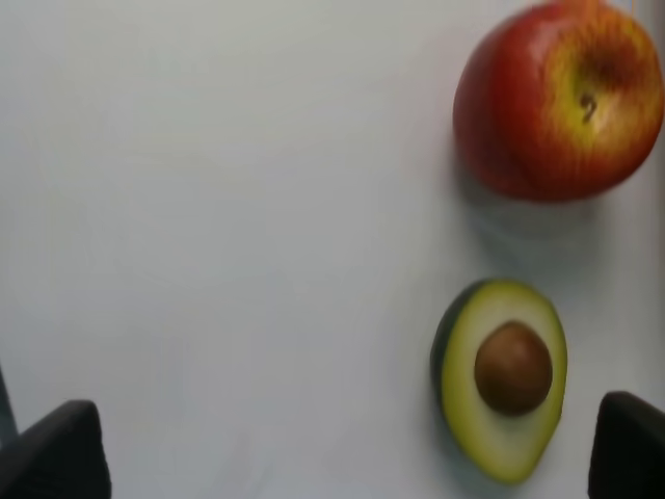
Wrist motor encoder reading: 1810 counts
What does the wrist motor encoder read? 1810 counts
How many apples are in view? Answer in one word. One
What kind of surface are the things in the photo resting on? They are resting on a plain, pale white or grey surface.
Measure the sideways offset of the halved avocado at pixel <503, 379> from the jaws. right 2.4 inches
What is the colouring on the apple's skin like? The skin is mostly red, with a yellow patch around the stem.
